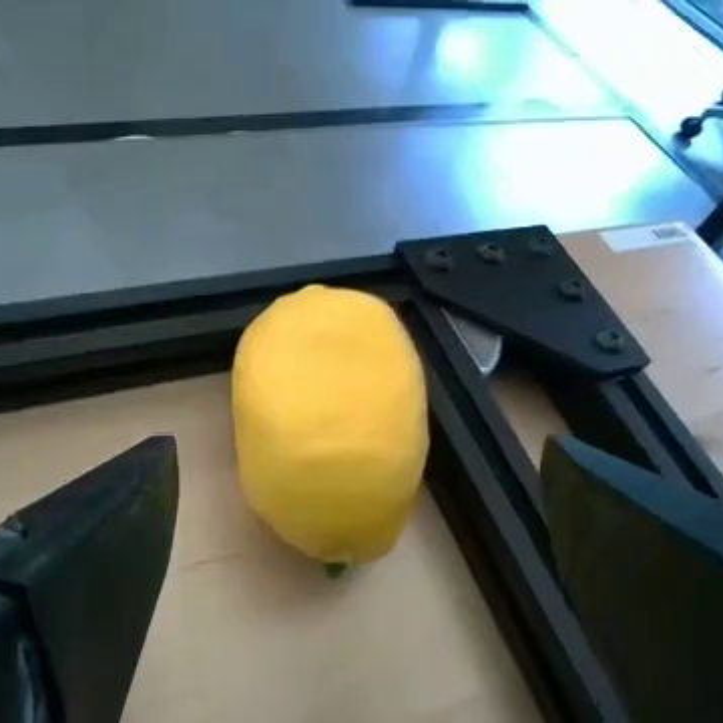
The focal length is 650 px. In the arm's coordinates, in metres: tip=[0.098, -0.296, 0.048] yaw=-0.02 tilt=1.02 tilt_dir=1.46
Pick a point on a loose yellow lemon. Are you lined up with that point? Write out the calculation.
Loose yellow lemon: pixel (332, 424)
Where the gripper would land if lowered straight down: (329, 559)
Error right in the image ≈ -0.002 m
Error up in the image ≈ 0.021 m
Image right, in the arm's axes = (cos(yaw), sin(yaw)) = (cos(-0.02), sin(-0.02)) = (1.000, -0.020)
Image up, in the arm's axes = (-sin(yaw), cos(yaw)) = (0.020, 1.000)
Move = error right × image right + error up × image up = -0.002 × (1.000, -0.020) + 0.021 × (0.020, 1.000) = (-0.002, 0.021) m
Target = tip + move = (0.098, -0.296) + (-0.002, 0.021) = (0.096, -0.275) m
Distance to move = √((-0.002)² + 0.021²) = 0.021 m
Lined up (within 0.02 m)? 0.021 ≥ 0.02, so no
